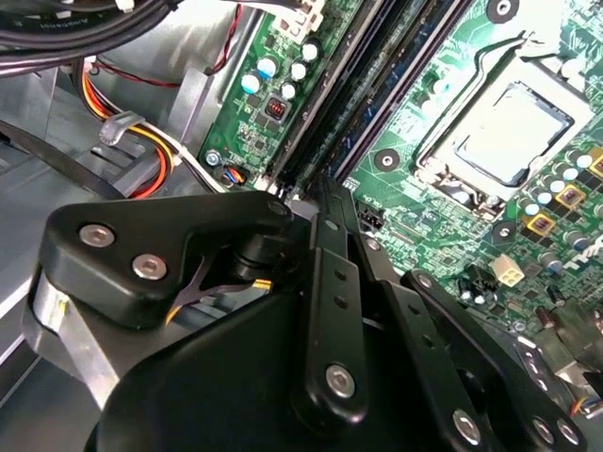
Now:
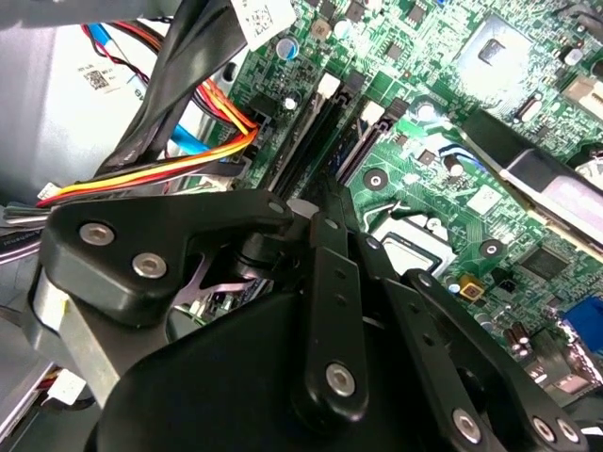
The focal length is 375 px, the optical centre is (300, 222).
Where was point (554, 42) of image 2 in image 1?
out of view
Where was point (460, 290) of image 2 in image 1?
[591, 164]
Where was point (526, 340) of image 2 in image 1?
out of view
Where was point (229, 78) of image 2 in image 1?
out of view
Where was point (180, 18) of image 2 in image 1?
out of view
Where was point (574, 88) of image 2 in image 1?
out of view
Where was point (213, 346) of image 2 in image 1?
on the gripper
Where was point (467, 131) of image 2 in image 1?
out of view
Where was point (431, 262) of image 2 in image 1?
[559, 125]
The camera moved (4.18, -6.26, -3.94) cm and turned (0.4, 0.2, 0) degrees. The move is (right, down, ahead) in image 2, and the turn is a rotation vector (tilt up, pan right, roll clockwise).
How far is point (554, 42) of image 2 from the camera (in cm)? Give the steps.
Same point in image 1: out of view, so can't triangulate
Estimated depth ≈ 14.7 cm
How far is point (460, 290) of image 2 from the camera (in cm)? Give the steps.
Same point in image 1: (591, 164)
Lens distortion: small
Corrected for the turn = (591, 164) rotated by (-0.4, -0.2, 0) degrees = (589, 167)
Shift in x = 589 - 460 = 129 px
Pixels from centre = 589 - 300 = 289 px
Depth = (focal length · move right - pixels from centre · move ahead) / shift = (375 · 4.18 - 289 · (-3.94)) / 129 = (1567.5 - (-1138.66)) / 129 = 2706.16 / 129 = 21.0 cm
